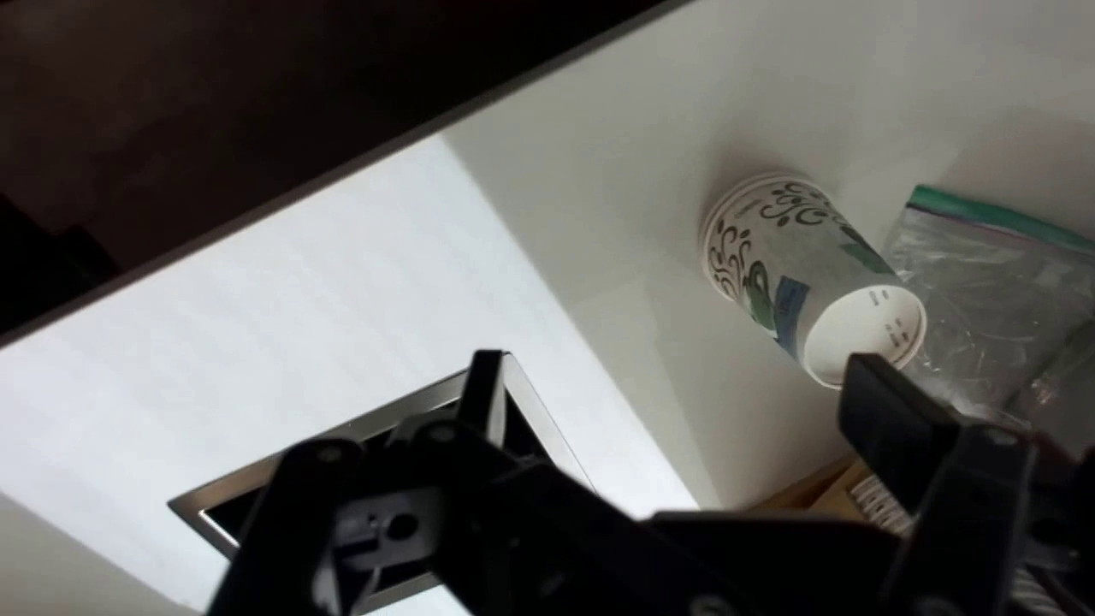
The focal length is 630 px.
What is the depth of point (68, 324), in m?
0.39
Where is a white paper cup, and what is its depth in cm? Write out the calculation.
Position in the image: (792, 266)
Opposite edges: (762, 326), (862, 237)
Apparent span = sqrt((862 - 762)**2 + (326 - 237)**2) = 134 px
Real span ~ 6.6 cm
Depth = focal length * real span / apparent span = 630 * 6.6 / 134 = 31.0 cm
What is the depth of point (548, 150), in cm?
36.0
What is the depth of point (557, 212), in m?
0.38
